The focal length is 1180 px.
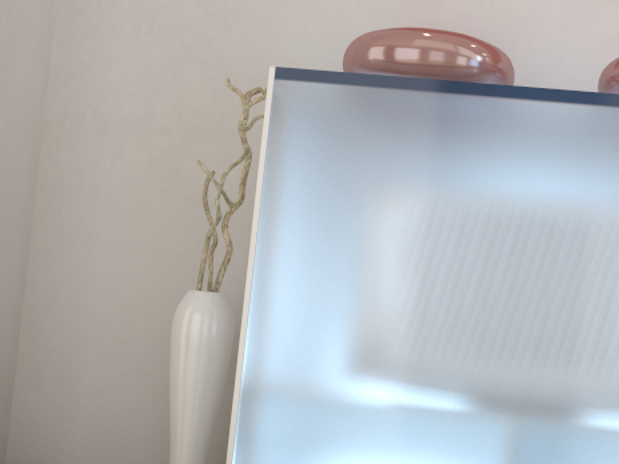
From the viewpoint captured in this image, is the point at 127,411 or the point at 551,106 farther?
the point at 127,411

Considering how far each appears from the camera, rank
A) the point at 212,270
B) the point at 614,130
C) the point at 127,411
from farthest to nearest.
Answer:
the point at 127,411, the point at 212,270, the point at 614,130

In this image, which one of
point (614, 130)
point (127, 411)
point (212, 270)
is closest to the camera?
point (614, 130)

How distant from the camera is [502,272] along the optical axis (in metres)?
3.33

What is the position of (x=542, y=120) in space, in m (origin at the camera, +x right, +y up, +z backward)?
(0.66, 0.32, -3.34)

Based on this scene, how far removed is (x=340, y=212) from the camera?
3430 millimetres

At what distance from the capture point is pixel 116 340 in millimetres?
4229

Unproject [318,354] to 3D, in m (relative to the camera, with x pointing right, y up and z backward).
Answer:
(0.03, -0.35, -3.40)

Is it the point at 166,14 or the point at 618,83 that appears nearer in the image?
the point at 618,83

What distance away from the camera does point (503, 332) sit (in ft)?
10.9

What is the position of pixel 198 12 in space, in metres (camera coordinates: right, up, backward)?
(-0.39, 0.78, -4.28)

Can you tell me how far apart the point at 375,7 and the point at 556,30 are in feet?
2.07

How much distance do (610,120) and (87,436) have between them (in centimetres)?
214

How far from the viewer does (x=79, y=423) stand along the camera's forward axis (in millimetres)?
4227

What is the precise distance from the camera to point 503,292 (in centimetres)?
332

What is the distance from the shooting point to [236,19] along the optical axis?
4.26 meters

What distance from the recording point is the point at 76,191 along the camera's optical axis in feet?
14.1

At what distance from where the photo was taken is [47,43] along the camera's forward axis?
4331 mm

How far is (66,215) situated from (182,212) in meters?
0.43

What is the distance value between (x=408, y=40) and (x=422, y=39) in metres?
0.04

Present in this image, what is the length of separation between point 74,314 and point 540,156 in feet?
6.01

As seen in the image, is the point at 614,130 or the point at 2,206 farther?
the point at 2,206

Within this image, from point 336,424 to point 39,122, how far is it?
5.55ft
